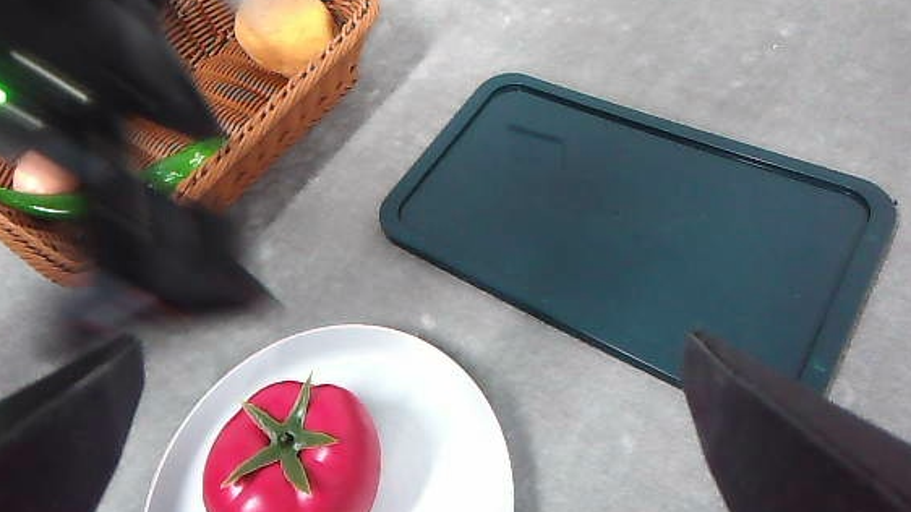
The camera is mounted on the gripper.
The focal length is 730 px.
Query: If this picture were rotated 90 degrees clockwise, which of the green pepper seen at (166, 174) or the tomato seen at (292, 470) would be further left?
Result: The tomato.
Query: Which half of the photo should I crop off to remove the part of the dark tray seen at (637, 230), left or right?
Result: Right.
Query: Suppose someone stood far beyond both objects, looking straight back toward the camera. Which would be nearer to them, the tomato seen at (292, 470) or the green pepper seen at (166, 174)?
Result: The green pepper.
